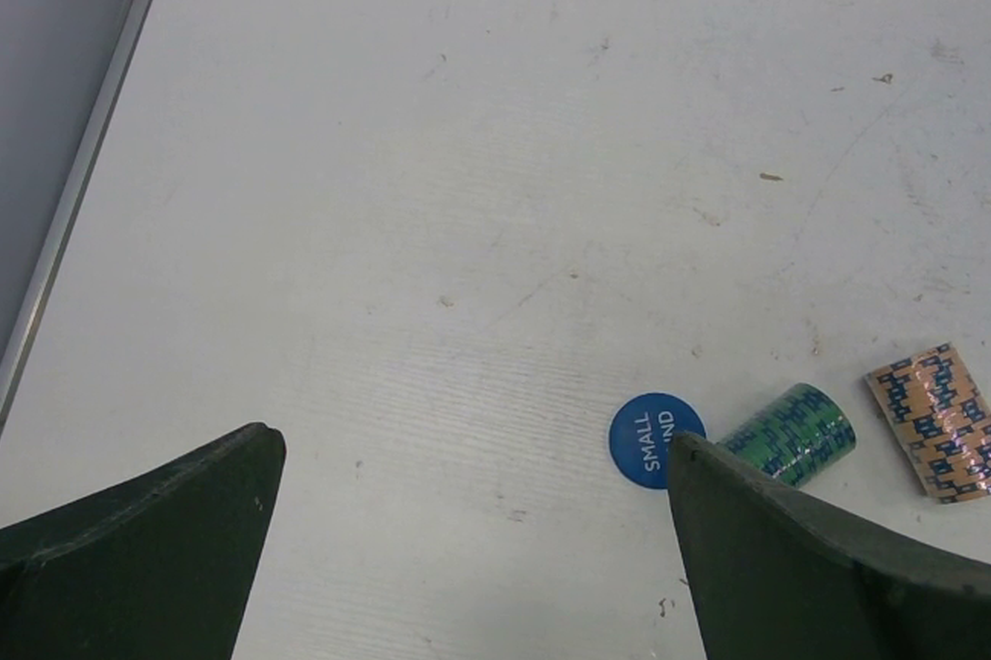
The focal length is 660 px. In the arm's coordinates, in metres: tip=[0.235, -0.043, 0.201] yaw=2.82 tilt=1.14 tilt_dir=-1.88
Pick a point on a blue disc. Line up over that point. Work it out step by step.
Blue disc: at (648, 436)
Spot straight below the gripper: (501, 495)
Gap right in the image ≈ 0.075 m
Gap up in the image ≈ 0.029 m
Image right, in the arm's axes = (cos(yaw), sin(yaw)) = (cos(2.82), sin(2.82)) = (-0.949, 0.316)
Image up, in the arm's axes = (-sin(yaw), cos(yaw)) = (-0.316, -0.949)
Move = gap right · image right + gap up · image up = 0.075 · (-0.949, 0.316) + 0.029 · (-0.316, -0.949) = (-0.080, -0.004) m
Target = tip + move = (0.235, -0.043) + (-0.080, -0.004) = (0.155, -0.047) m
Distance to move = √((-0.080)² + (-0.004)²) = 0.080 m
Lined up already (within 0.02 m)? 0.080 ≥ 0.02, so no
